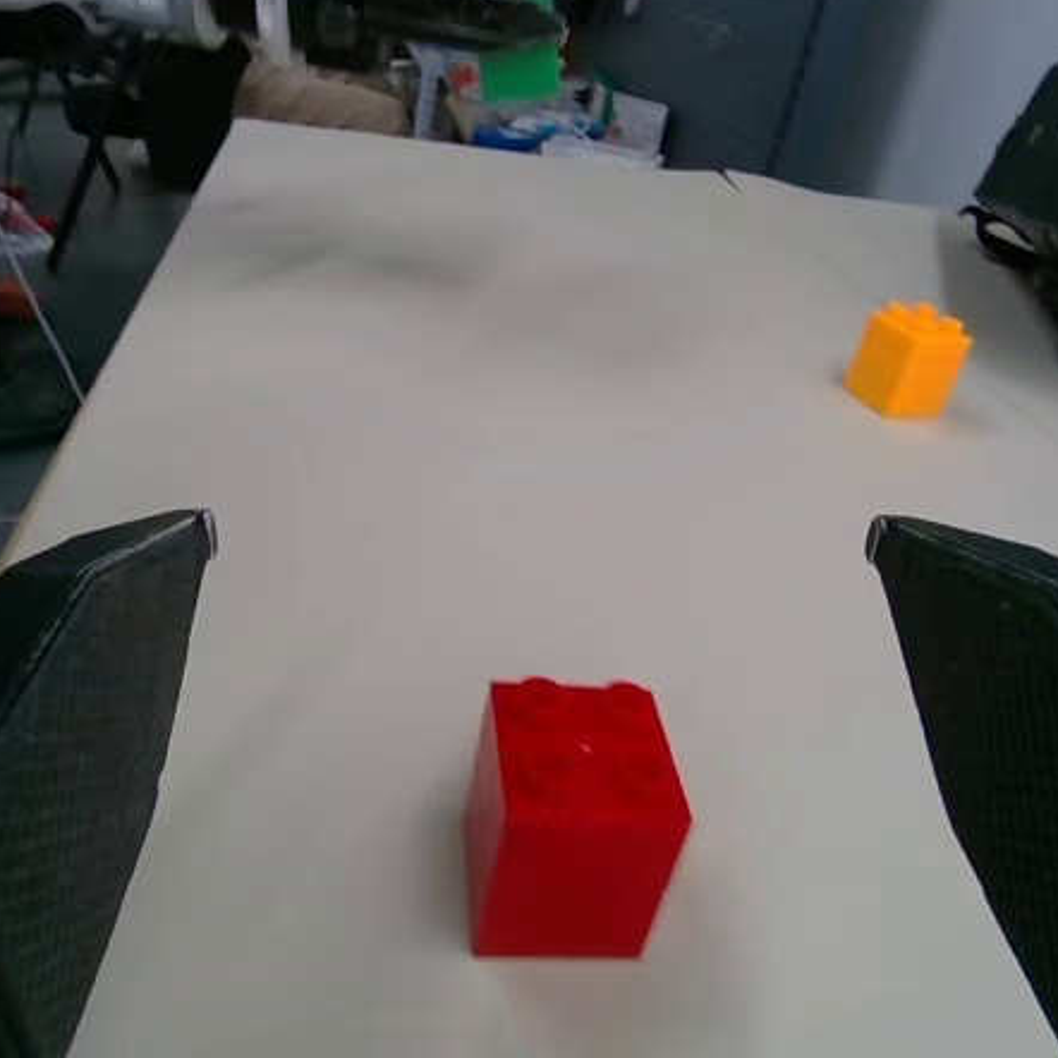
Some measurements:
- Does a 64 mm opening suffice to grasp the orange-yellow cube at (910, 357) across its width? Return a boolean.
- true
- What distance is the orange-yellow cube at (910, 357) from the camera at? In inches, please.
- 15.8 in, roughly.
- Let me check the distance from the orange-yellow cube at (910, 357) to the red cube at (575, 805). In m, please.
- Approximately 0.314 m.
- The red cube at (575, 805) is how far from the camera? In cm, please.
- The red cube at (575, 805) sits about 15.6 cm away.
